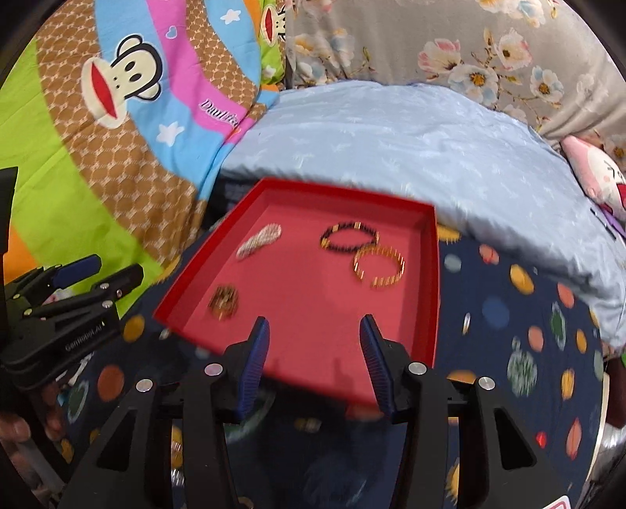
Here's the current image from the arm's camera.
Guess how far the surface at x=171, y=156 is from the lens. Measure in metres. 0.365 m
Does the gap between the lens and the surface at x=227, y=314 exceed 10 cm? Yes
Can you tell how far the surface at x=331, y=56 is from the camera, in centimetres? 75.9 cm
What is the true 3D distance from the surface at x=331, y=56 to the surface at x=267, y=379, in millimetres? 1145 mm
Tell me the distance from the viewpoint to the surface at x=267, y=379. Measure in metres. 0.193 m
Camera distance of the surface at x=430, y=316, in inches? 7.4 in
